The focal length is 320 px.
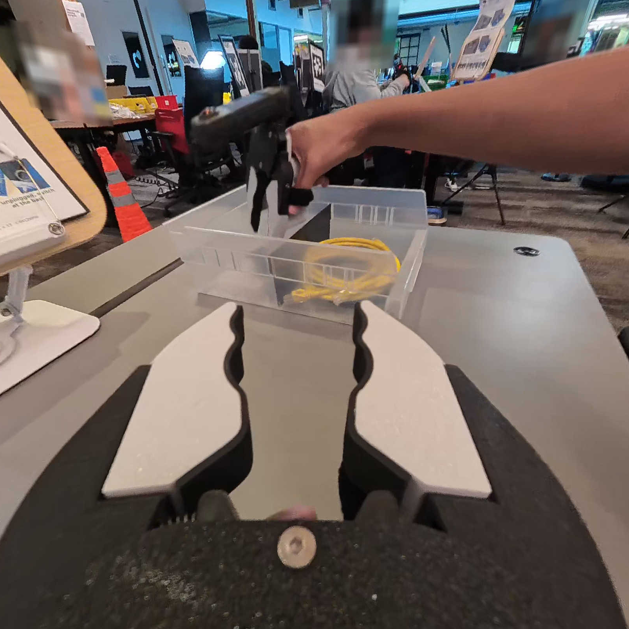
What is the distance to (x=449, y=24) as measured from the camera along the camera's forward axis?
529.1cm

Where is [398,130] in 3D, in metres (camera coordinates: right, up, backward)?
(0.088, 0.194, -0.347)

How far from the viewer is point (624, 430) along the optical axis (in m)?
0.253

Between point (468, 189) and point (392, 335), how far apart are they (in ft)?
11.932

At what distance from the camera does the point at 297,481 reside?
0.730 ft

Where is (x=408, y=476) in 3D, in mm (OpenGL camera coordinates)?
(19, -33, -62)

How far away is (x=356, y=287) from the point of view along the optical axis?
33.1 cm

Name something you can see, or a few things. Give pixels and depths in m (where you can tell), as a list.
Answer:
- clear plastic bin [412, 212]
- coiled yellow ethernet cord [353, 269]
- black divider [315, 226]: 0.460 m
- table [496, 359]: 0.320 m

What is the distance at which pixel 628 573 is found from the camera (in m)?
0.178

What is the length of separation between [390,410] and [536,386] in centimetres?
28.3

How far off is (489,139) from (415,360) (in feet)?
0.990

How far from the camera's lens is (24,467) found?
235 millimetres

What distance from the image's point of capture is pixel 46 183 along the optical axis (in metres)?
0.310

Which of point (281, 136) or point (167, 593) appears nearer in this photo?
point (167, 593)

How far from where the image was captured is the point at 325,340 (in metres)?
0.351

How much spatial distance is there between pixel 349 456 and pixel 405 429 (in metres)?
0.015

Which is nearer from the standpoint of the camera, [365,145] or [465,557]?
[465,557]
